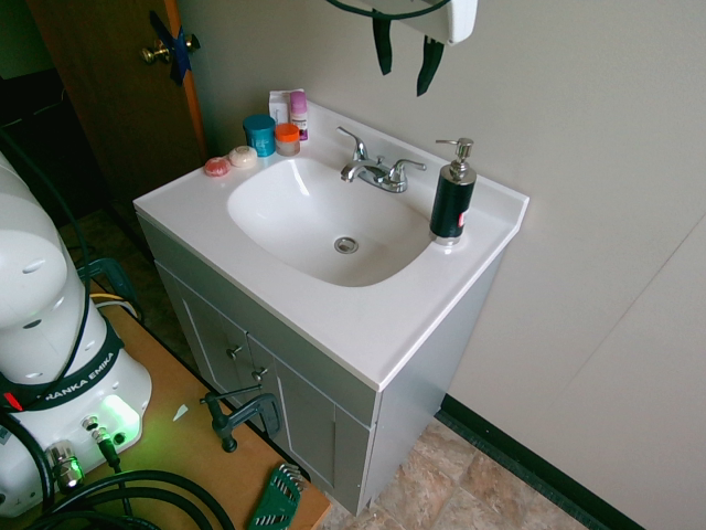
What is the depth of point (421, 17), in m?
0.550
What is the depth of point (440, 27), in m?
0.536
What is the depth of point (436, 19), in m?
0.535
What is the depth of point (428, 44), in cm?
57.5
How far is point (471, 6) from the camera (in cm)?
51.4
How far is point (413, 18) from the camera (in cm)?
56.2
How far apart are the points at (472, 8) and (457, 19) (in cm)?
2.7
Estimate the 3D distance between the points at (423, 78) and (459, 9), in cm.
11.9
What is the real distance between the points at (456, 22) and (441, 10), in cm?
2.6
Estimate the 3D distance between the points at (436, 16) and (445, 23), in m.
0.016
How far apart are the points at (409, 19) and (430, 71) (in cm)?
7.4
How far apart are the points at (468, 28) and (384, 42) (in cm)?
15.6
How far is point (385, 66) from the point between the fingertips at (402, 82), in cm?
4.1
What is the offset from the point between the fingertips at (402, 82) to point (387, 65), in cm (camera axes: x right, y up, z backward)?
-2.1, 3.2, -1.4
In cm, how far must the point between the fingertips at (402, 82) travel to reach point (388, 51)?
5.1
